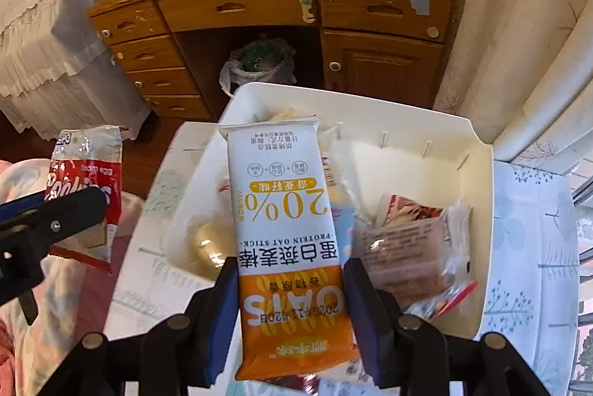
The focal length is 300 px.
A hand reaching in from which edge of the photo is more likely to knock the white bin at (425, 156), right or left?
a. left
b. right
b
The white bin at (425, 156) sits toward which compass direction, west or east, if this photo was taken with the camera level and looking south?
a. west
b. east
a
